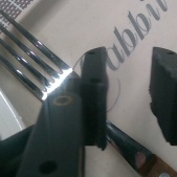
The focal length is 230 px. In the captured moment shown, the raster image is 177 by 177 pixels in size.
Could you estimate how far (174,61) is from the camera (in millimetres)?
89

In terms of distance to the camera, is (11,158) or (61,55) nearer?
(11,158)

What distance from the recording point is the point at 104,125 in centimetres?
8.6

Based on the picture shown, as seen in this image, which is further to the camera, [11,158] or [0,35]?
[0,35]

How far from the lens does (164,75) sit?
0.278 feet

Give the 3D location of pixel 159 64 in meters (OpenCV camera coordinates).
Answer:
(0.029, -0.010, 0.090)

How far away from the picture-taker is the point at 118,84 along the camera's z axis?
129 mm

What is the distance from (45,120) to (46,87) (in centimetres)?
5.8

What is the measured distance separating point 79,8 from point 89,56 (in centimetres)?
5.0

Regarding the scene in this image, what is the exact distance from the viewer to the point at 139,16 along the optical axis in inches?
5.30

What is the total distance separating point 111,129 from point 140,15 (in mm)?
70

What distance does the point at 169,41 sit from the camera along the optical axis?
0.432 feet

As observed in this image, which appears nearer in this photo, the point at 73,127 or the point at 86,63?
the point at 73,127

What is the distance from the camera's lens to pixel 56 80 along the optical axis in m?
0.128

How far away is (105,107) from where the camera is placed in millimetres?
84

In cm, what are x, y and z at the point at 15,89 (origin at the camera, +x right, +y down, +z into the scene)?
(-3.9, 0.1, 12.9)
